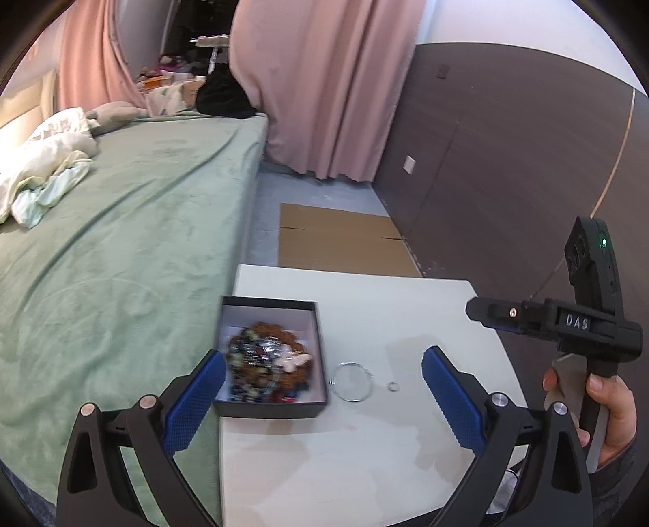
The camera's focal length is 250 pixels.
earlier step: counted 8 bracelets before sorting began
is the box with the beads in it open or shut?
it's open, with no lid on it.
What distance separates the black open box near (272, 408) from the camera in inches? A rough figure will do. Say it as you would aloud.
Eight inches
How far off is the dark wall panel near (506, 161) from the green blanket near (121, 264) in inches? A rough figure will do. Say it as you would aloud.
Forty-four inches
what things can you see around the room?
a bed, curtains, a white table, a box of beaded jewellery, a silver bangle, a small ring, flat cardboard and a hand holding a device
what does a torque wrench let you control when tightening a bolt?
how much turning force is applied
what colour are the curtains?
they're pink.
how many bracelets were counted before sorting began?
8 bracelets
